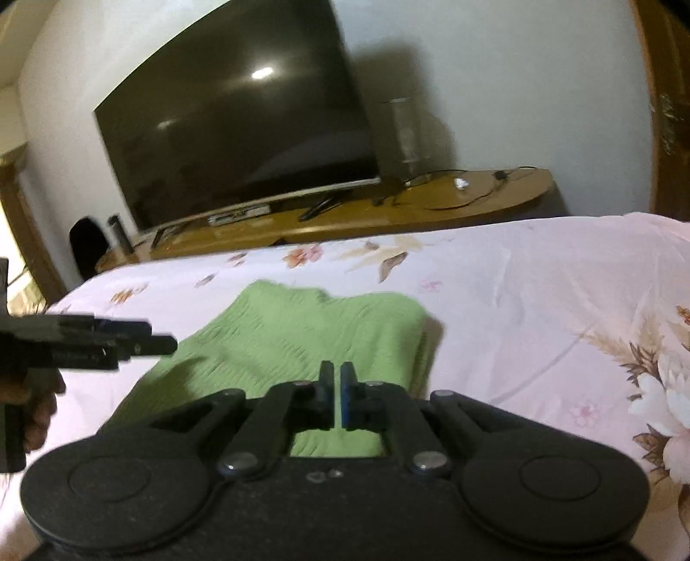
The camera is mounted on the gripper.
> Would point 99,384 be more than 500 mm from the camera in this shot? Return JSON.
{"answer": false}
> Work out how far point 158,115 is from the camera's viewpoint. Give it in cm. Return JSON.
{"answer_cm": 89.1}
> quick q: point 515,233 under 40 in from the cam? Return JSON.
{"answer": true}
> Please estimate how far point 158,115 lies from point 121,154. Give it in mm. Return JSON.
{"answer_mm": 315}
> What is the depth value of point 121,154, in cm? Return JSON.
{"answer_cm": 104.3}
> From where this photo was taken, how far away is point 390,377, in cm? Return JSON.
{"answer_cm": 21.8}
